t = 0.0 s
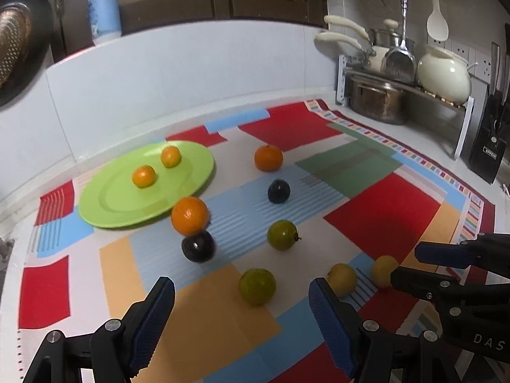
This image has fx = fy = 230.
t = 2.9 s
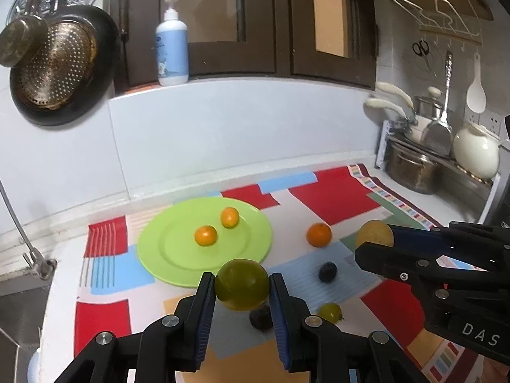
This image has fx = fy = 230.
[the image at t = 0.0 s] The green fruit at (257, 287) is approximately 0.029 metres in width.
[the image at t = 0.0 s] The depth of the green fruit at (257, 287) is 0.162 metres.
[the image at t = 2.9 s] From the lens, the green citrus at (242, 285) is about 0.105 metres away.
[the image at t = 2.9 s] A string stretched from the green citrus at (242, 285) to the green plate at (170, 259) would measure 0.249 metres.
